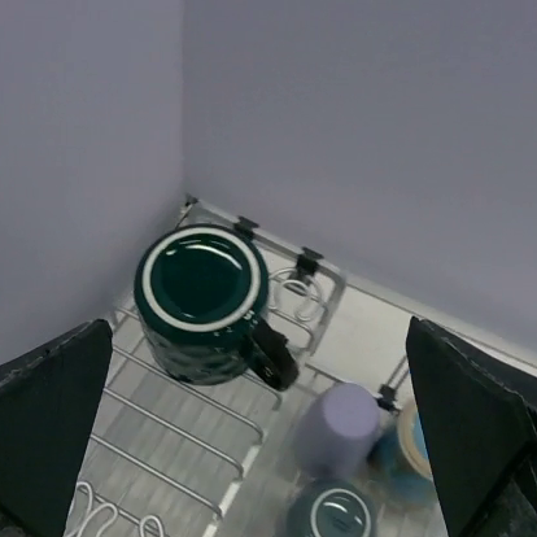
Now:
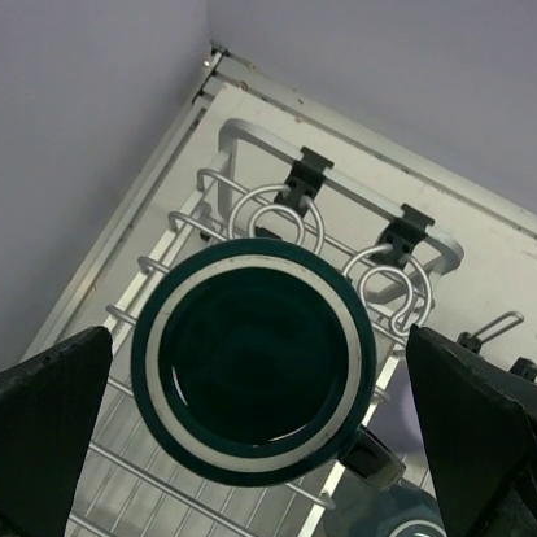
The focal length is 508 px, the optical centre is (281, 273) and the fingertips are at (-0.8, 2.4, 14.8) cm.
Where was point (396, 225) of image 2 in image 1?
[299, 260]
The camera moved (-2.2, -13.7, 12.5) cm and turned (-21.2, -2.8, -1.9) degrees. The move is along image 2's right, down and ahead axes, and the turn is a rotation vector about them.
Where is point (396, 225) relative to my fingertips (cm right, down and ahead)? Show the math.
In image 1: (299, 260)
Lens distortion: small
Without the rotation = (299, 260) rotated by (21.2, 2.8, 1.9) degrees = (331, 62)
Shift in y = 62 - 225 = -163 px
Pixels from centre = 62 - 273 = -211 px
Depth = (focal length × move down - pixels from centre × move ahead) / shift = (508 × (-13.7) - (-211) × 12.5) / (-163) = (-6959.6 - (-2637.5)) / (-163) = -4322.1 / (-163) = 26.5 cm
Right of the camera = (x - centre x) × depth / focal length = (396 - 281) × 26.5 / 508 = 6.0 cm
Down from the camera = (y - centre y) × depth / focal length = (225 - 273) × 26.5 / 508 = -2.5 cm
From the fingertips = (right, down, depth) - fingertips = (6.0, -2.5, 26.5) - (-0.8, 2.4, 14.8) = (6.8, -4.9, 11.7) cm
Between the fingers? no
